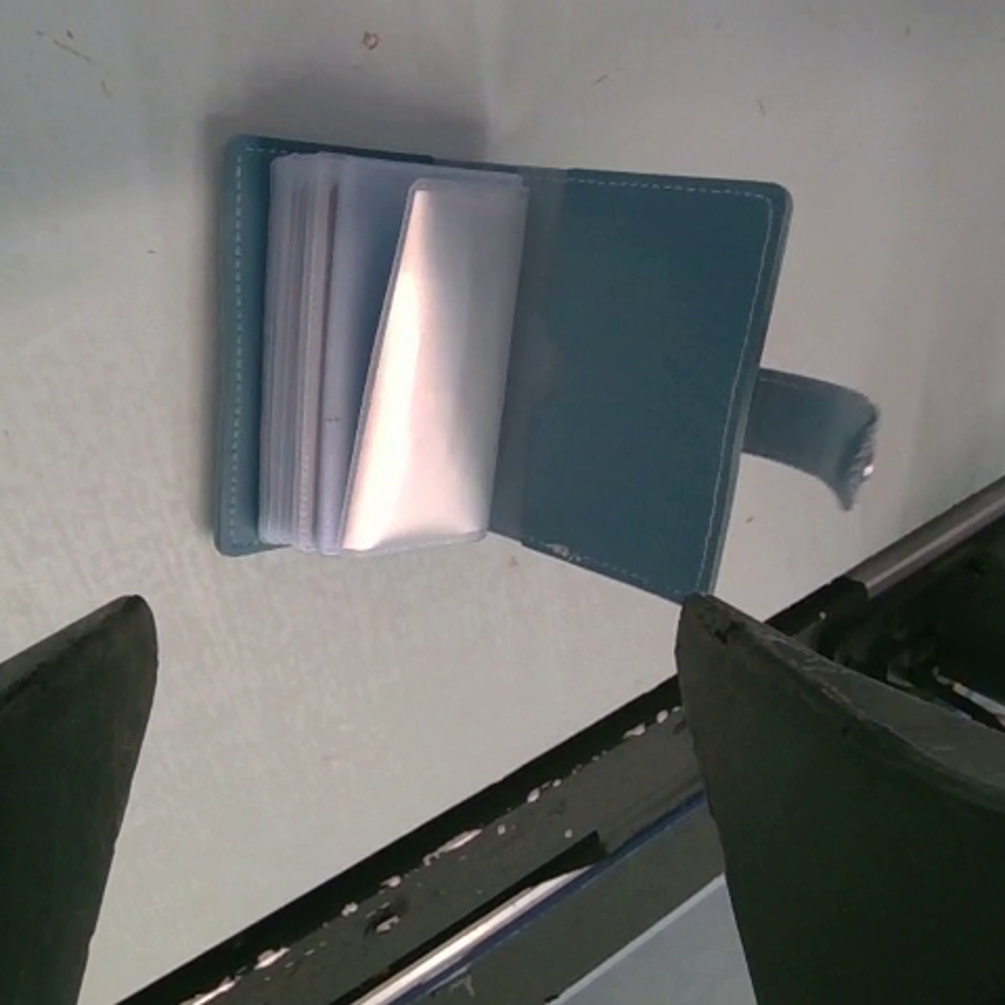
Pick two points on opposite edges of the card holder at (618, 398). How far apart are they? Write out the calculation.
Physical span ≈ 9.8 cm
Edge pixels: (527, 544), (561, 173)
Span in pixels = √((561 − 527)² + (544 − 173)²) = 373 px
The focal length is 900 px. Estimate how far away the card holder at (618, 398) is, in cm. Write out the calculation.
Distance from the camera = focal length × physical span / span in pixels = 900 × 9.8 / 373 = 23.6 cm
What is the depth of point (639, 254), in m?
0.212
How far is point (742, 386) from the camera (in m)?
0.200
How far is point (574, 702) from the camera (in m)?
0.343
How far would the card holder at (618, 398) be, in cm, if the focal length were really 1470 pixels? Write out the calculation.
Distance from the camera = focal length × physical span / span in pixels = 1470 × 9.8 / 373 = 38.6 cm
